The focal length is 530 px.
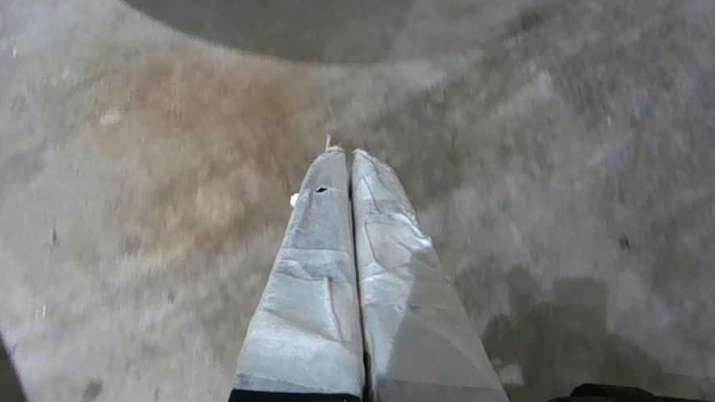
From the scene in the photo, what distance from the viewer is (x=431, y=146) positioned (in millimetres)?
705

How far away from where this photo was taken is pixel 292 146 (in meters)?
0.682

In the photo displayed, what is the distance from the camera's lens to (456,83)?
0.733 meters

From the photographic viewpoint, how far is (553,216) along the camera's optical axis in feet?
2.303

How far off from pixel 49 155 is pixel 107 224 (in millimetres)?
124

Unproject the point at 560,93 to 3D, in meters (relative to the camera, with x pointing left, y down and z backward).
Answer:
(-0.270, -0.146, -0.748)

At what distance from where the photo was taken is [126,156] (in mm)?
651

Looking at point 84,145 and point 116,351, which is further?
point 84,145

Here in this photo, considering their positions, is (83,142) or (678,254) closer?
(83,142)

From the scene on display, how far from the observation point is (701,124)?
76.1 cm

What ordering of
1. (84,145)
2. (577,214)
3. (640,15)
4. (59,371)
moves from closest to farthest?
(59,371)
(84,145)
(577,214)
(640,15)

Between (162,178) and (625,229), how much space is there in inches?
23.27

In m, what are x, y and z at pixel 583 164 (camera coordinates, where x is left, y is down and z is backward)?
(-0.290, -0.048, -0.725)

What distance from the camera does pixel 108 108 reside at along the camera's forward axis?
0.665 meters

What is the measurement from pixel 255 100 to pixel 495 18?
1.183 ft

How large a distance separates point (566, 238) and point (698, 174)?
8.03 inches

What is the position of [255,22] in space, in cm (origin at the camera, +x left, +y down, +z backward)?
(14.5, -24.9, -72.2)

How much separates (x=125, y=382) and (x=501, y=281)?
1.522ft

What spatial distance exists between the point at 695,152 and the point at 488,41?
1.003 ft

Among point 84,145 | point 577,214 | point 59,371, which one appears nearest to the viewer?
point 59,371

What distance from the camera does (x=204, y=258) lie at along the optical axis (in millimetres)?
632

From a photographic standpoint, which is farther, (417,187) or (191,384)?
(417,187)

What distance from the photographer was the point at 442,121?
0.716 meters
